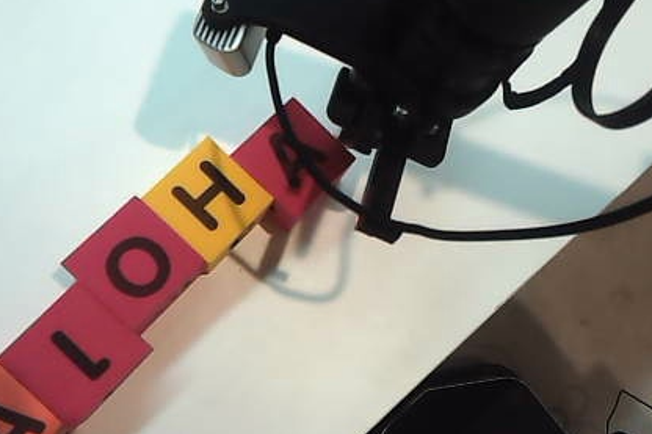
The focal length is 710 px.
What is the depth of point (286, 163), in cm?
39.6
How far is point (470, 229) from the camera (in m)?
0.47
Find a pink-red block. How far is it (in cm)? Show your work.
Pixel: (71, 359)
Edges: (38, 320), (113, 391)
Size in the image = √((113 - 38)² + (391 - 320)²) = 103 px
True size ≈ 5.1 cm
Depth = focal length × true size / size in the image = 710 × 5.1 / 103 = 35.2 cm
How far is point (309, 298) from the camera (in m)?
0.43
